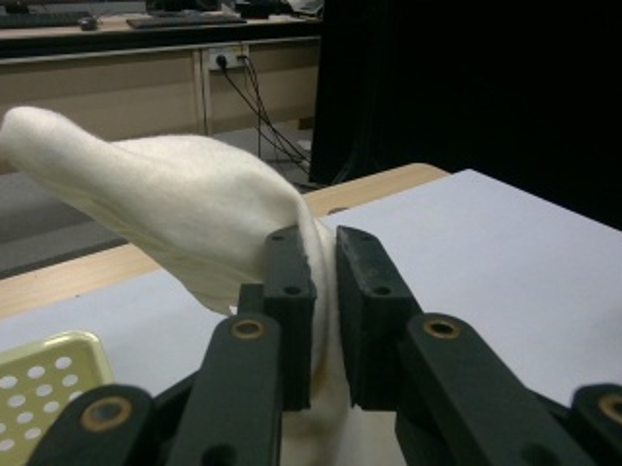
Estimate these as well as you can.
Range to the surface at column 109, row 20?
Around 152.8 cm.
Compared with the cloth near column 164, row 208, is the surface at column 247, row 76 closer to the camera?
No.
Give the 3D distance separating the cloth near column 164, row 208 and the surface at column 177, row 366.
Straight line: 27.3 cm.
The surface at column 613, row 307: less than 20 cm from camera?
No.
